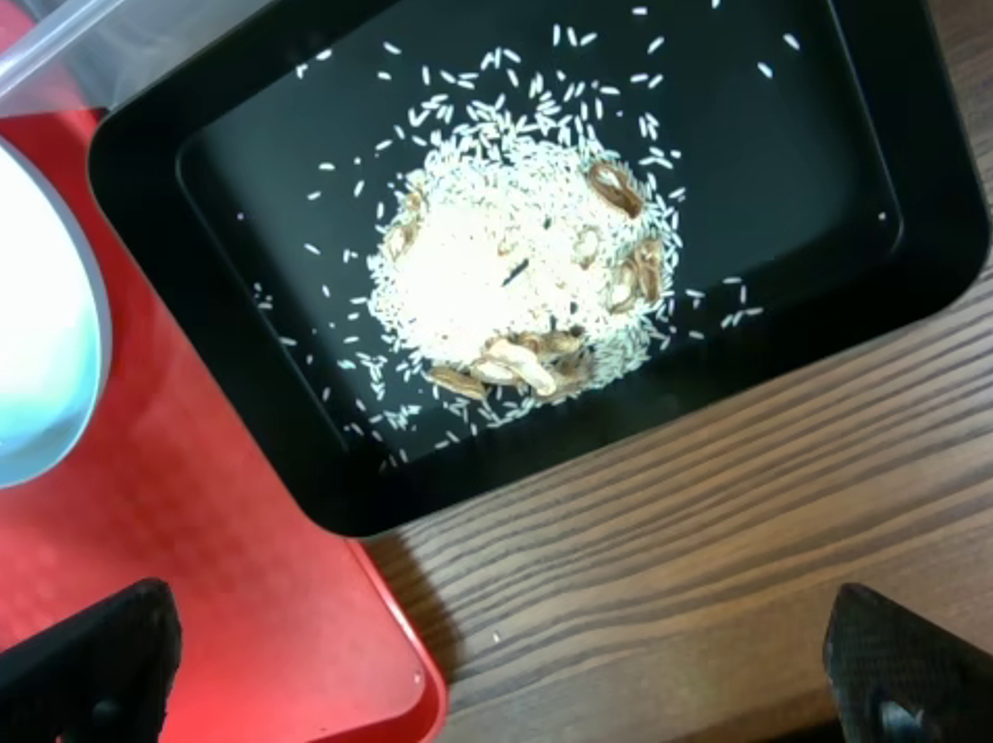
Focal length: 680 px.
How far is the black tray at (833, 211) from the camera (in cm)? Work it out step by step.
Physical size ≈ 27.1 cm
Edges: (181, 323), (933, 34)
Size in the image = sqrt((933 - 181)^2 + (323 - 34)^2) = 806 px
Depth = focal length * physical size / size in the image = 680 * 27.1 / 806 = 22.9 cm
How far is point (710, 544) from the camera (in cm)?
31.0
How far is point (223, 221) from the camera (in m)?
0.281
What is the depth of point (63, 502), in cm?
34.5
